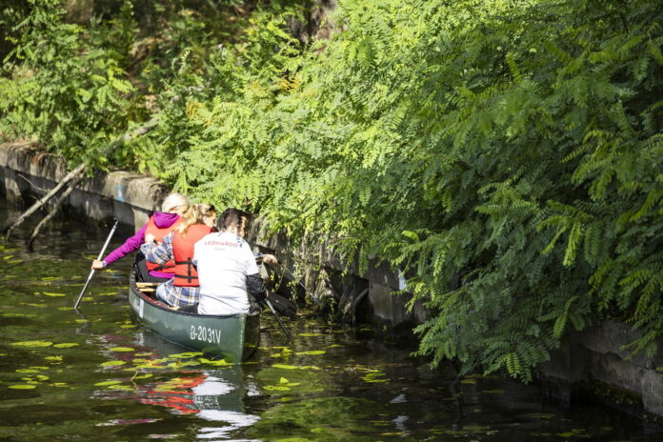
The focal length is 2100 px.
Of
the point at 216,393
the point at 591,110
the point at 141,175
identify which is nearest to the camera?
the point at 591,110

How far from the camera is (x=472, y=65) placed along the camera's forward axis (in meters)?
16.8

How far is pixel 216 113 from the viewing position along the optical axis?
95.0 feet

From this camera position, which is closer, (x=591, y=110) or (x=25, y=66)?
(x=591, y=110)

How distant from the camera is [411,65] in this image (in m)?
17.8

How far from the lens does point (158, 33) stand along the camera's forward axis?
48.8 meters

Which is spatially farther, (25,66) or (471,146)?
(25,66)

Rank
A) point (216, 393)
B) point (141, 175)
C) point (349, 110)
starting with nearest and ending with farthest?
1. point (216, 393)
2. point (349, 110)
3. point (141, 175)

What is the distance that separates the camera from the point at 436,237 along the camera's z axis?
627 inches

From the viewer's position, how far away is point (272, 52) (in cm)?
3016

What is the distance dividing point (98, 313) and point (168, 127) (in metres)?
7.85

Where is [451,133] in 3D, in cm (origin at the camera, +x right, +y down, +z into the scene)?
(85, -62, 1502)

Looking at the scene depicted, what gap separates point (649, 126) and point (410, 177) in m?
4.42

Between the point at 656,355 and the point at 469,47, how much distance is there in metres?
3.47

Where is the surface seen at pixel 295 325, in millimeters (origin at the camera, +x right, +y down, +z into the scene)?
(-389, 1135, 22875)

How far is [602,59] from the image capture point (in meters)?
13.4

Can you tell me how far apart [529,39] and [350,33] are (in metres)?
4.91

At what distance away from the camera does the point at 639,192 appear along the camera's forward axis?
13.4 m

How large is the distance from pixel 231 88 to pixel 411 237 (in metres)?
12.8

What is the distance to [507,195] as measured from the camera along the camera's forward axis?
14.3 m

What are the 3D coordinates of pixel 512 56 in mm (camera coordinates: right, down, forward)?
(1328, -1203, 15383)

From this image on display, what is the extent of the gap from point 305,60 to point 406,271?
825cm

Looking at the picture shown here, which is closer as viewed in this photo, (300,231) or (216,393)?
(216,393)
